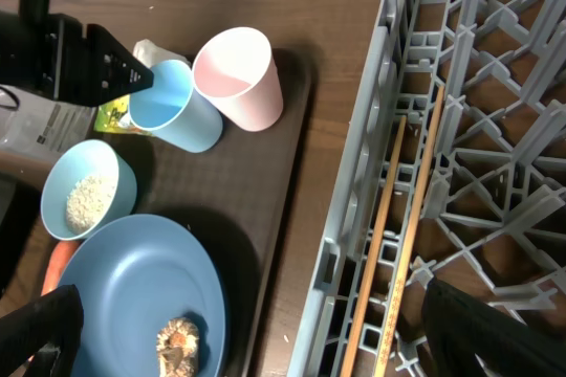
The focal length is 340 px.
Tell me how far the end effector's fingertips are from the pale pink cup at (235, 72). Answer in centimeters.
28.8 cm.
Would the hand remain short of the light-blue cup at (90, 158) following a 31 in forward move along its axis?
No.
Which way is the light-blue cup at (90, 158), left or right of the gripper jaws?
Left.
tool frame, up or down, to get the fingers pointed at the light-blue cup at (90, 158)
Down.
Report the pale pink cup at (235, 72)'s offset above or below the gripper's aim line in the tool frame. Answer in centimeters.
Up by 3.4 cm.
